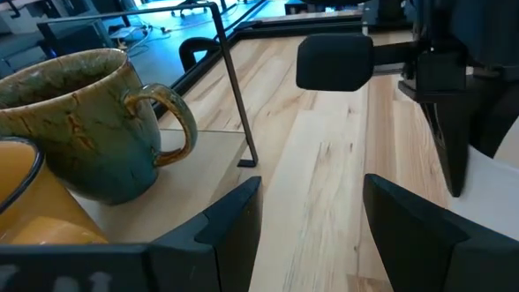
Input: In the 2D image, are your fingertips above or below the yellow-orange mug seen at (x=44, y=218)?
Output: In the 2D image, the fingertips are above the yellow-orange mug seen at (x=44, y=218).
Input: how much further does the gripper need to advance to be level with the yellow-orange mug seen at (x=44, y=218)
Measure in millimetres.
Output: I'd say 22mm.
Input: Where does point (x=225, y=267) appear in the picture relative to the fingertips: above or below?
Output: Point (x=225, y=267) appears below the fingertips in the picture.
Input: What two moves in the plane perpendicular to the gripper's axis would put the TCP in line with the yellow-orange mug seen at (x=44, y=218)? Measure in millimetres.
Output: Go 131mm left and 30mm down.
